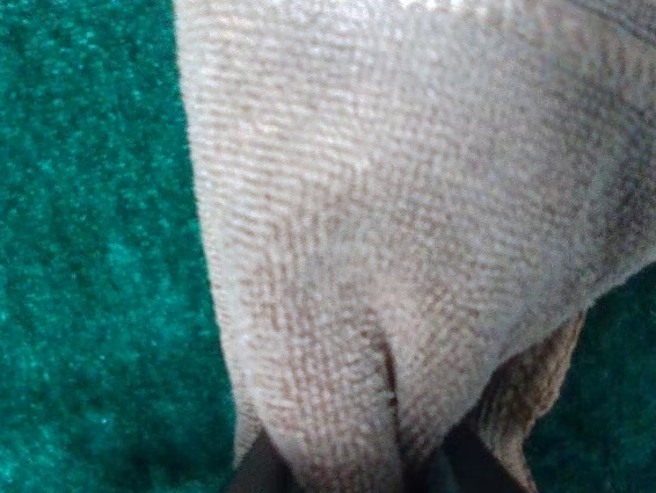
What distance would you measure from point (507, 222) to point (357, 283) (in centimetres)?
1.8

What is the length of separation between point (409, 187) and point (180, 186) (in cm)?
5.2

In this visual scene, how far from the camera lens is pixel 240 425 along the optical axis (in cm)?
9.7

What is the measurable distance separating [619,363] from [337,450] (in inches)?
2.78

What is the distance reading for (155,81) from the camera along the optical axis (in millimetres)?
112

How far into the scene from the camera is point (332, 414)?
0.084m

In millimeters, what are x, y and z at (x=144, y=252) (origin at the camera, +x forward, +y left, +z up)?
(121, 31, -1)

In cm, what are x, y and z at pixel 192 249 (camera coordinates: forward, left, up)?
(12.1, 2.3, -0.1)

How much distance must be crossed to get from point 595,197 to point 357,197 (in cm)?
2.9

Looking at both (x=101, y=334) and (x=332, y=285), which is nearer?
(x=332, y=285)

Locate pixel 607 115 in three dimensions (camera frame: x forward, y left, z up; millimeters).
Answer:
(79, -31, 15)

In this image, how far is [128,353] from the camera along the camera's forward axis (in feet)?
0.418

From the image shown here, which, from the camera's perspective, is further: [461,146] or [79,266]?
[79,266]

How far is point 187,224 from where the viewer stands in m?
0.120

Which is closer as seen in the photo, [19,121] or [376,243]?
[376,243]

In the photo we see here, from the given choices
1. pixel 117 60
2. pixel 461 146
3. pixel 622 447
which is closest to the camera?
pixel 461 146

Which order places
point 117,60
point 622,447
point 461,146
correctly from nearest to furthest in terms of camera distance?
1. point 461,146
2. point 117,60
3. point 622,447

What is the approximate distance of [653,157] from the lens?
0.084m

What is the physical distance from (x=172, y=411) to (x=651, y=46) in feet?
0.326

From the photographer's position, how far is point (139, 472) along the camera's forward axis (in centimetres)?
13.6

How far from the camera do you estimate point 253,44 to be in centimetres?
7.8

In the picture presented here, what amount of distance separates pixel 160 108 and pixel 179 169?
0.033 feet

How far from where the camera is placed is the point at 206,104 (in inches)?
3.28
